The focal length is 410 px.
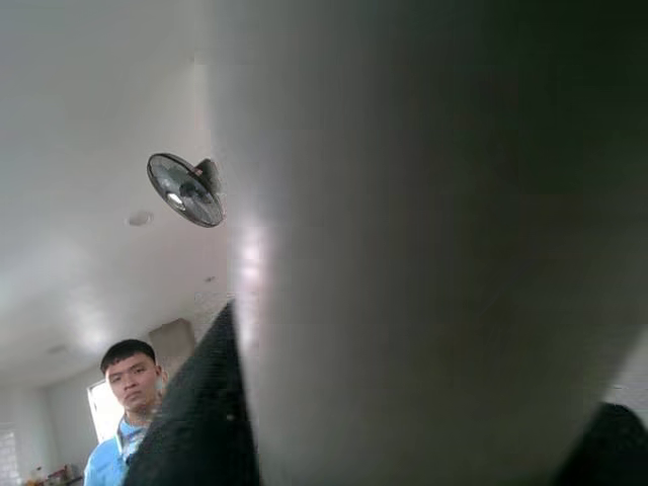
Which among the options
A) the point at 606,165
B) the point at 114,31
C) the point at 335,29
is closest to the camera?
the point at 335,29

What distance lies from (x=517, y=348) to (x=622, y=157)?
3.7cm

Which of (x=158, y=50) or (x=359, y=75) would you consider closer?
(x=359, y=75)

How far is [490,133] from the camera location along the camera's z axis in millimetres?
67

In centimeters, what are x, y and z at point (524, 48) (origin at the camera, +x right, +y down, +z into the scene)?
(3.0, -3.0, 6.1)

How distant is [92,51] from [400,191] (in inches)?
38.30

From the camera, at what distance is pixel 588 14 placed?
0.196 ft

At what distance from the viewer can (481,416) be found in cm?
8.0

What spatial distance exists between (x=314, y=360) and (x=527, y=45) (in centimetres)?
6.6

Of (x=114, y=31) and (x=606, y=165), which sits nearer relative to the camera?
(x=606, y=165)

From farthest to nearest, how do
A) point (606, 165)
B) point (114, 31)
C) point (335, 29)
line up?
point (114, 31) > point (606, 165) > point (335, 29)

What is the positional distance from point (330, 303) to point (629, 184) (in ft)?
0.173

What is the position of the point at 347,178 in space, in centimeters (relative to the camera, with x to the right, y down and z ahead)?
(0.3, -1.2, 7.4)

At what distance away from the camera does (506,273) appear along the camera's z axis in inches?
2.84

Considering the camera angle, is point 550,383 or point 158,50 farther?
point 158,50

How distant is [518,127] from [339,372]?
55 mm

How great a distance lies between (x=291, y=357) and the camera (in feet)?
0.273

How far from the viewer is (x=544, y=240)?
71mm

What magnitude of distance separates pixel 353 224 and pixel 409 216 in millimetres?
10

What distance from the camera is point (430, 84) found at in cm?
6.6

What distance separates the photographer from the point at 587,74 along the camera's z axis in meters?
0.061

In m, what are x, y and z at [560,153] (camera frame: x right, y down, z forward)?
(0.037, -0.015, 0.065)

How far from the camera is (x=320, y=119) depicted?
0.232 feet
